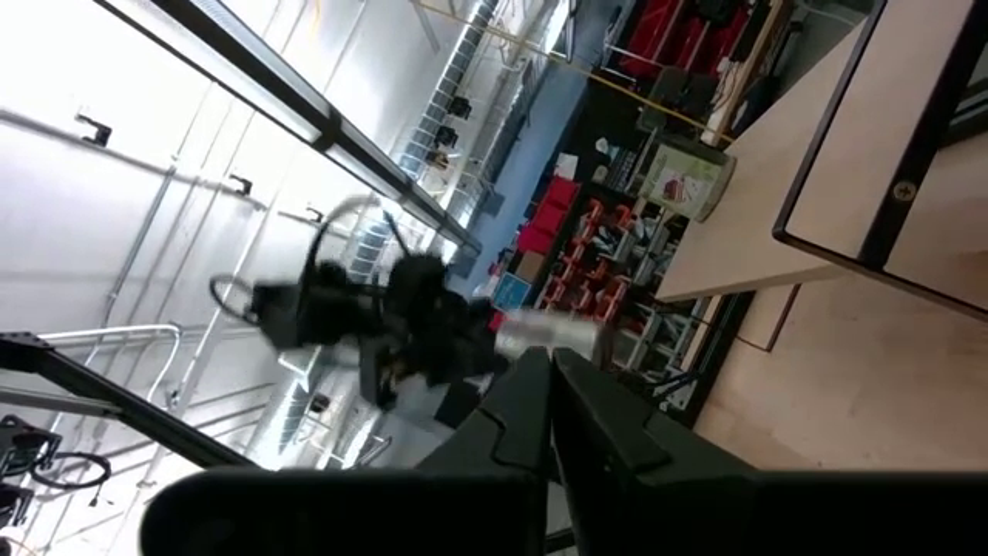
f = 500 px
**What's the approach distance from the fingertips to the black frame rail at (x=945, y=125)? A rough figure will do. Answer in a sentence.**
Along where the gripper points, the separation between its tips and the black frame rail at (x=945, y=125) is 13cm.

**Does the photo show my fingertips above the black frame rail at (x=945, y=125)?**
No.

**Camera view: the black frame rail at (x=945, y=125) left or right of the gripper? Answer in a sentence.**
Relative to the end effector, the black frame rail at (x=945, y=125) falls on the right.

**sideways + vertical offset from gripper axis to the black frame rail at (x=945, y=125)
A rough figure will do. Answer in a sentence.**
In gripper coordinates, pointing the fingers straight at the black frame rail at (x=945, y=125) calls for a shift of 18cm right and 4cm up.

